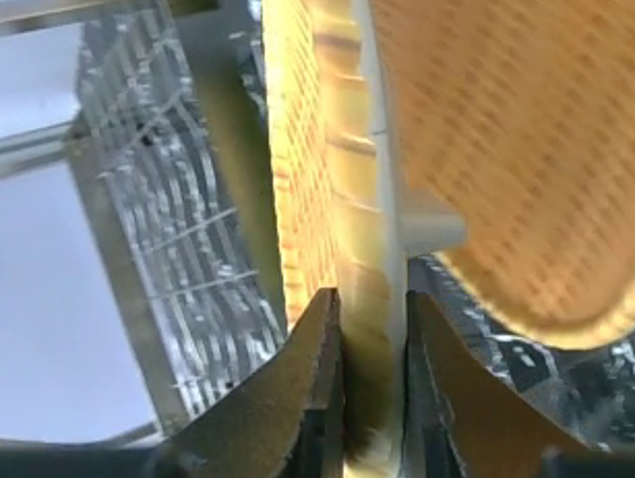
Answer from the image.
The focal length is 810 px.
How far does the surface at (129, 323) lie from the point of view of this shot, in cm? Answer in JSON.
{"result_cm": 75.3}
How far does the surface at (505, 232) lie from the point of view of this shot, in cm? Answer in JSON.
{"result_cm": 29.3}
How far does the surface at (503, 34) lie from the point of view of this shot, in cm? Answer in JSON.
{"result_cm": 26.7}
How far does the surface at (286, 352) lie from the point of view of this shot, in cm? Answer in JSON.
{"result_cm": 11.1}
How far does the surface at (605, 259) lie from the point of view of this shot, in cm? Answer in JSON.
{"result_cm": 24.8}
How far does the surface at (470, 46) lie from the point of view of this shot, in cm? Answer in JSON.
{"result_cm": 28.4}
